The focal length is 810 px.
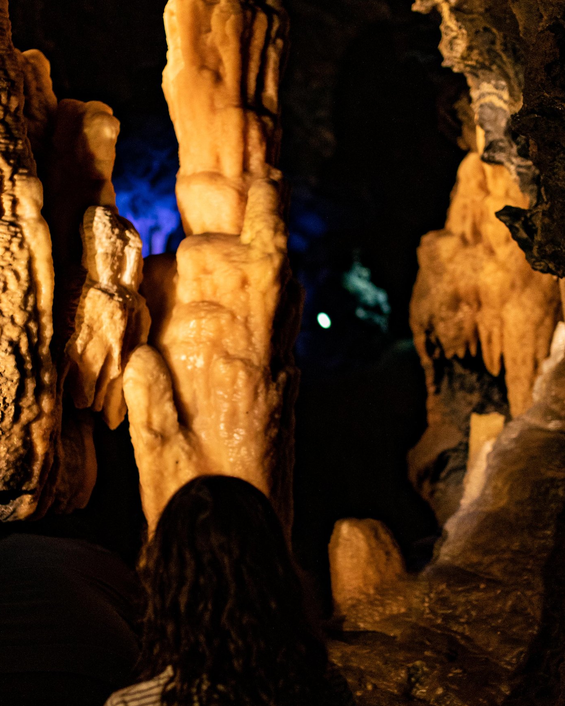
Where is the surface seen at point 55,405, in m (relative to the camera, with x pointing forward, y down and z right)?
(2.84, 0.19, -0.81)

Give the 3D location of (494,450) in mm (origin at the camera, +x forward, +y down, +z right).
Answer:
(4219, 510, 1092)

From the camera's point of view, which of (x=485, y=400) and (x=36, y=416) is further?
(x=485, y=400)

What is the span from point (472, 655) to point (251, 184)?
2134 millimetres

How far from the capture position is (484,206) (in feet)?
18.4

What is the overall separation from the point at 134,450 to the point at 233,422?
0.49 m

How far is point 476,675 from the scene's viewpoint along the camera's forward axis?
282 centimetres

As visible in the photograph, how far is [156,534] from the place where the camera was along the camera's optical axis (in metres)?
1.29

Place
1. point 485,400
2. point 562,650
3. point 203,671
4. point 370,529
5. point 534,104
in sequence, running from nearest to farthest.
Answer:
point 203,671, point 562,650, point 534,104, point 370,529, point 485,400

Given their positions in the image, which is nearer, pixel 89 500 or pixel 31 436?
pixel 31 436

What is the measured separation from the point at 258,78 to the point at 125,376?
150 cm

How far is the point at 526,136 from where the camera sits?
312 centimetres

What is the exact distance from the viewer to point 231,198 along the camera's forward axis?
359 centimetres

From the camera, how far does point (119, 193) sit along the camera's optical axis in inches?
271

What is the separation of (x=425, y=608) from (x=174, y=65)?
2514mm

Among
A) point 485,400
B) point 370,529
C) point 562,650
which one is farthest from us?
point 485,400

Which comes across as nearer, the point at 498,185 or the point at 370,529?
the point at 370,529

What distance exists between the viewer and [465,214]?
228 inches

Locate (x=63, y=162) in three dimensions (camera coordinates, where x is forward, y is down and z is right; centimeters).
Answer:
(348, -79, -92)

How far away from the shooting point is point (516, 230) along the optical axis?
11.7 ft

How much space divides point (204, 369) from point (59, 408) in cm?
66

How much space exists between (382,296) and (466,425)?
2.21 m

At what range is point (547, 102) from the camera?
2951 mm
